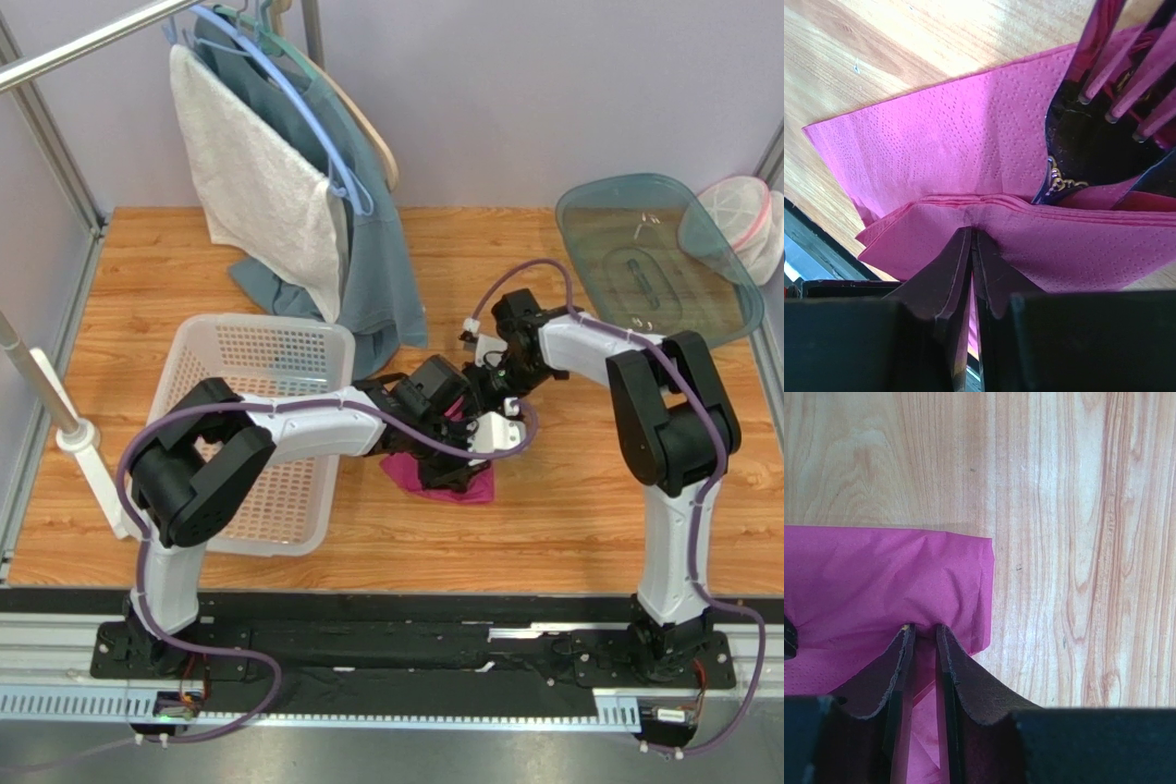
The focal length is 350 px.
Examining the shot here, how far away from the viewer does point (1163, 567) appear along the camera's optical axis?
17.6 centimetres

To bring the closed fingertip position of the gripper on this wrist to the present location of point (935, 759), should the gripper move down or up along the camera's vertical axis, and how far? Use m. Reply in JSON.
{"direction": "down", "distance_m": 0.062}

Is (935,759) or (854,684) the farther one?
(935,759)

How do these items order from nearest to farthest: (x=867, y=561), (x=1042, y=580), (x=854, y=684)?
(x=854, y=684) < (x=867, y=561) < (x=1042, y=580)

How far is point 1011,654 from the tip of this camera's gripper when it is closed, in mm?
43

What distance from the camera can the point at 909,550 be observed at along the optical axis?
14.6 centimetres

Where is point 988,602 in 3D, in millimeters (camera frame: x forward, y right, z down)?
(158, 3, 7)

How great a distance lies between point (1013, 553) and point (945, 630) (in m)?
0.047

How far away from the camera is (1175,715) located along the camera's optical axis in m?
0.035

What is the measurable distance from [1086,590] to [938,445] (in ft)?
0.300

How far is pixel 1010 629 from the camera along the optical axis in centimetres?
16.5

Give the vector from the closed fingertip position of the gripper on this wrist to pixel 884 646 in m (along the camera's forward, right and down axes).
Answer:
(0.009, -0.021, 0.006)

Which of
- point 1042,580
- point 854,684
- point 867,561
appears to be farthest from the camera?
point 1042,580

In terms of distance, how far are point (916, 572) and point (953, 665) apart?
0.191ft

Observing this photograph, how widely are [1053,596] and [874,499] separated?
89 mm

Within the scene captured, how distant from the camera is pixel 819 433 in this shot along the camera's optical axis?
0.134 m

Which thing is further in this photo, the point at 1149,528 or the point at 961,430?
the point at 1149,528

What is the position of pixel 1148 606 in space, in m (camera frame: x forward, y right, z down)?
(0.178, 0.078, 0.009)

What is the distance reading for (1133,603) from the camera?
17.6cm

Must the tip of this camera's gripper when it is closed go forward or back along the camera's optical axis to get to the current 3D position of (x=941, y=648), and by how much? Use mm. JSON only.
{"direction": "back", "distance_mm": 28}

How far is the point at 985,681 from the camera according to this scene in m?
0.090

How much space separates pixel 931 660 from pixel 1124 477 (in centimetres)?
11.7

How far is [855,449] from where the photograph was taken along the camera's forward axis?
0.138 meters

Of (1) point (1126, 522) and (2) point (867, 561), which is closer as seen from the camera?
(2) point (867, 561)

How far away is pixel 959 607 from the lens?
0.157m

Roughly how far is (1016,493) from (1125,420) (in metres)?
0.056

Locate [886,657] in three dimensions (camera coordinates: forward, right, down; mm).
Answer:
(103, -28, 21)
